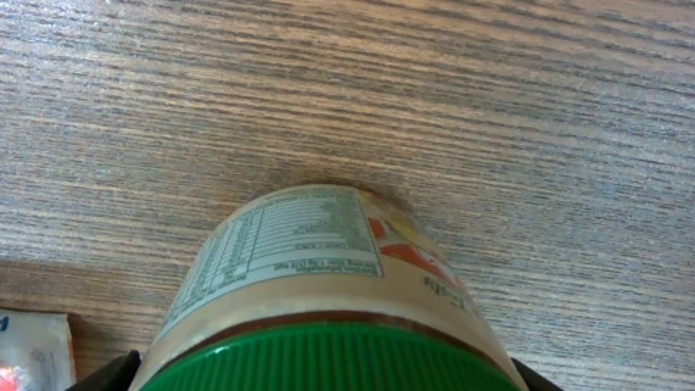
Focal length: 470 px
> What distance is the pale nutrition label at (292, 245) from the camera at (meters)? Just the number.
0.080
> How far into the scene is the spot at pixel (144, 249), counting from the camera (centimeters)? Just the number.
11.7
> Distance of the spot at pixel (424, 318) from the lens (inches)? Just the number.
2.6
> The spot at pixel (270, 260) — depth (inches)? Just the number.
3.0
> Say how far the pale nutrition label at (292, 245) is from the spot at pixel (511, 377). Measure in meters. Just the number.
0.040
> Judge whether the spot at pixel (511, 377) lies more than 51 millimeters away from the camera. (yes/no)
yes
